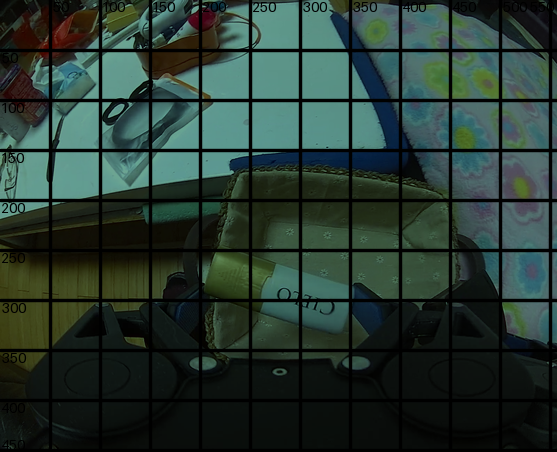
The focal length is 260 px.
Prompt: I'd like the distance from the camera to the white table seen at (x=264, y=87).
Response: Close to 12.8 inches.

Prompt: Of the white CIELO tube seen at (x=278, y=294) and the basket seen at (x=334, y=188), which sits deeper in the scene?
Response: The basket is farther.

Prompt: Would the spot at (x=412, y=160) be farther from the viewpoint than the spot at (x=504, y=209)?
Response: yes

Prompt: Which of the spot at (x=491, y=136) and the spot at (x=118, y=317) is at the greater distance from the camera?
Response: The spot at (x=491, y=136) is further.

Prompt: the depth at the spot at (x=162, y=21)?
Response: 11.0 inches, roughly.

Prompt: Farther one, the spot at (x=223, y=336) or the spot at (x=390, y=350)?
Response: The spot at (x=223, y=336) sits farther back.

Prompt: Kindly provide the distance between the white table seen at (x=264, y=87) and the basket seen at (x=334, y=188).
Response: Roughly 7.4 inches.

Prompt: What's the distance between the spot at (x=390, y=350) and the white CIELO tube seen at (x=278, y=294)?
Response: Roughly 2.8 inches in a straight line.

